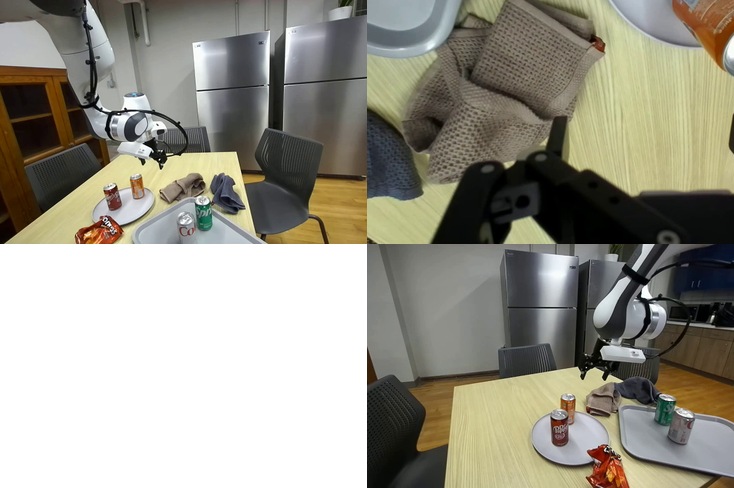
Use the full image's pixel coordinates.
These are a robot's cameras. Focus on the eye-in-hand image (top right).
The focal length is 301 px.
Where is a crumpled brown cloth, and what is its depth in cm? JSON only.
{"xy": [524, 59], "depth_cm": 26.5}
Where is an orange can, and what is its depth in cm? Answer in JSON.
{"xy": [710, 9], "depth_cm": 22.8}
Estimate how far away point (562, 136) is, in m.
0.134
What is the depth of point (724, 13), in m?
0.215
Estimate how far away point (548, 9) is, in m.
0.272
